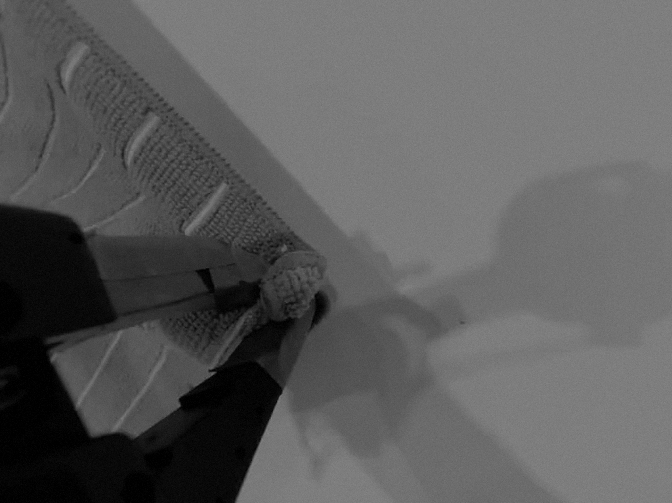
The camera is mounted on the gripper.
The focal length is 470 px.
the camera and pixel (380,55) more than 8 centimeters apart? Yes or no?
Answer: Yes
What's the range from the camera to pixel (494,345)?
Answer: About 17.0 centimeters
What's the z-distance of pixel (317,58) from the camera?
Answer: About 15.5 centimeters
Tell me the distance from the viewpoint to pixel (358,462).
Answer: About 21.5 centimeters
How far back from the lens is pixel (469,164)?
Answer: About 14.9 centimeters
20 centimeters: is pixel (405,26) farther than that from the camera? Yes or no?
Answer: No
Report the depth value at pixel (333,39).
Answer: About 15.0 centimeters
